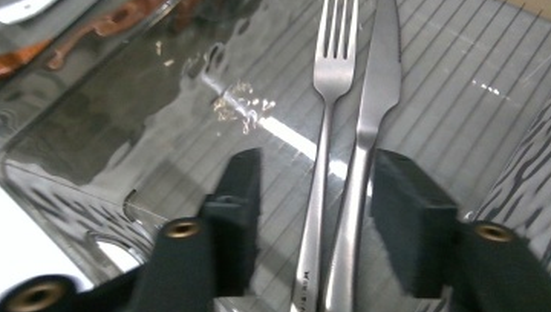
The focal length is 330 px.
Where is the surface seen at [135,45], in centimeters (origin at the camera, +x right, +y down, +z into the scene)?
(-5.5, -4.4, 13.2)

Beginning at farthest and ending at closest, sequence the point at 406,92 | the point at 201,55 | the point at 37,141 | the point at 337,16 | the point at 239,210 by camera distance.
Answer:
the point at 337,16
the point at 406,92
the point at 201,55
the point at 37,141
the point at 239,210

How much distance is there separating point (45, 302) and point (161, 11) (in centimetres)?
11.7

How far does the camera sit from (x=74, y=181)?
0.15m

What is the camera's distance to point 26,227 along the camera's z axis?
18.8 centimetres

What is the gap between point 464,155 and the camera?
17.0 cm

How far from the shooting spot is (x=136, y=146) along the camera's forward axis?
17.1 cm

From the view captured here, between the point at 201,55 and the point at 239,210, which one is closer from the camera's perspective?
the point at 239,210

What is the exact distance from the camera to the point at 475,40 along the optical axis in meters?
0.19

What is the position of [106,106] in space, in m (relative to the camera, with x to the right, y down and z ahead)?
(-0.069, -0.020, 0.137)

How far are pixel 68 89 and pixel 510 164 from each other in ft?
0.66

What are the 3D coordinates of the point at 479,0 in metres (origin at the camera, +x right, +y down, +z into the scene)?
(0.128, -0.097, 0.202)

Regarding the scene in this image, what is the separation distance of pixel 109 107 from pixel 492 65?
0.20m

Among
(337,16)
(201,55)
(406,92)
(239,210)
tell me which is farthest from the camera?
(337,16)

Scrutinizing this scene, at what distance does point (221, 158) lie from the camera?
7.30 inches

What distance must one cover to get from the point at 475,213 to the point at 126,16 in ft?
0.61

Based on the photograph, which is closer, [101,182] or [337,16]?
[101,182]

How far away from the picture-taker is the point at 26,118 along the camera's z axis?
13.7 centimetres

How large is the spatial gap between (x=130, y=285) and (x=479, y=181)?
0.17 meters

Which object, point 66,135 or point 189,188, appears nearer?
point 66,135

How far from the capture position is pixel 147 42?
136mm

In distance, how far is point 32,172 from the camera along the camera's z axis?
122 millimetres

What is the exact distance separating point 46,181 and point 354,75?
0.16 meters
